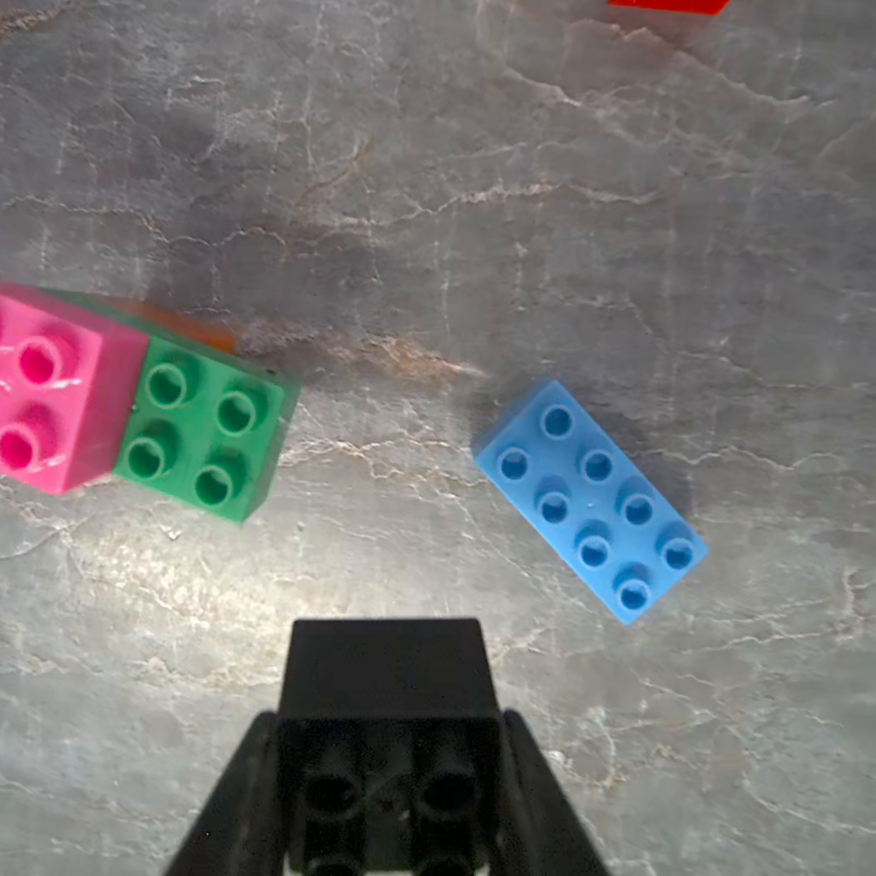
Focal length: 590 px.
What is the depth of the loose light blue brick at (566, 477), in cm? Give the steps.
Actual size ≈ 6.7 cm
Edge pixels: (507, 411), (669, 590)
Size in the image = √((669 − 507)² + (590 − 411)²) = 241 px
Distance = focal length × actual size / size in the image = 590 × 6.7 / 241 = 16.4 cm
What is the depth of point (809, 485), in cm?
17.9
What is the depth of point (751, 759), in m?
0.19
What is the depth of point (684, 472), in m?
0.18
